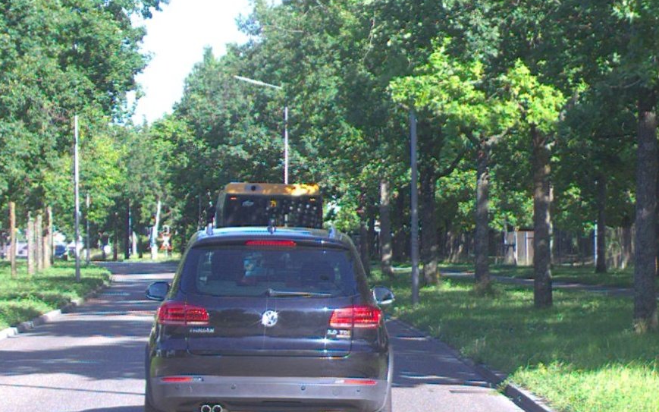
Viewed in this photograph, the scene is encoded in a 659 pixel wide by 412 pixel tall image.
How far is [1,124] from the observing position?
56864mm

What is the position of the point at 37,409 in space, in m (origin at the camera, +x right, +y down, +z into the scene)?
(-2.69, 1.86, 23.97)

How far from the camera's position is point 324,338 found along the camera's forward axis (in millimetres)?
18220

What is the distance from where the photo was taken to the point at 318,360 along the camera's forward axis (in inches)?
710

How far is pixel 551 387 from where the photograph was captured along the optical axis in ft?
84.5

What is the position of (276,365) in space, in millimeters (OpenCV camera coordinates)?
(-377, 1116, 18308)

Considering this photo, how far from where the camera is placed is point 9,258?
7947 cm

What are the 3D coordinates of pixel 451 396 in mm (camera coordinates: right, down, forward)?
(1225, 1895, 26031)

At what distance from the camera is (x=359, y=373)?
1825 cm

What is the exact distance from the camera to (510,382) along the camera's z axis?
28.4 m

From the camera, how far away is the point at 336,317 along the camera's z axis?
18.2 meters

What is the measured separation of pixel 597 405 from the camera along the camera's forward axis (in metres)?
21.8
